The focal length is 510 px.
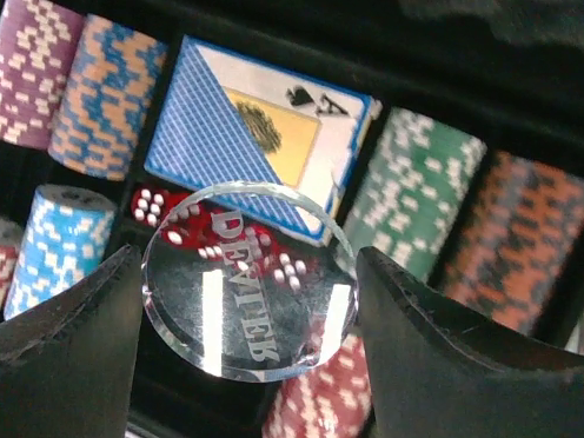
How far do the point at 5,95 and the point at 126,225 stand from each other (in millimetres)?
82

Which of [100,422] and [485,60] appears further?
[485,60]

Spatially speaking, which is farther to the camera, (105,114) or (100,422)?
(105,114)

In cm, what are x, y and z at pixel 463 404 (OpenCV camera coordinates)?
(2.4, 2.7, 7.6)

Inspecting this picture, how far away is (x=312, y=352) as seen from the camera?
15.1 centimetres

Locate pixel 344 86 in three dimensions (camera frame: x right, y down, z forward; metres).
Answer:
(0.022, -0.056, 0.212)

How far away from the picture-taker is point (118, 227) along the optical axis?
24.3 centimetres

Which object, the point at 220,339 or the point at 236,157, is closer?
the point at 220,339

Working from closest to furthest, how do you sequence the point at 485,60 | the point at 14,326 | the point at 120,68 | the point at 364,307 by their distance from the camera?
the point at 14,326, the point at 364,307, the point at 485,60, the point at 120,68

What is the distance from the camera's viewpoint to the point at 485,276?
0.20 meters

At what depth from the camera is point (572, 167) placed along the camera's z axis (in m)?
0.20

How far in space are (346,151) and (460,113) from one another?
4.7 cm

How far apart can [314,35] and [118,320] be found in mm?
139

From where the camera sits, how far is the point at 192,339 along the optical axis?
15.4 centimetres

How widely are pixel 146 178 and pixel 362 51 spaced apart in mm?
114

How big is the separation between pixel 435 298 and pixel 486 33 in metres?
0.12

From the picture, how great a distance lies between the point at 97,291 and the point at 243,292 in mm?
53

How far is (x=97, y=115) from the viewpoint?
0.22 m

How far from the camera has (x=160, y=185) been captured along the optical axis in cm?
23.7

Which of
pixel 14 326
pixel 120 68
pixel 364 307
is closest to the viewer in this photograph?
pixel 14 326

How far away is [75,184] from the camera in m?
0.25

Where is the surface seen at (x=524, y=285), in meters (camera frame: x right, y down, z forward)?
(0.086, 0.024, 0.196)

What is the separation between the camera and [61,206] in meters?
0.22
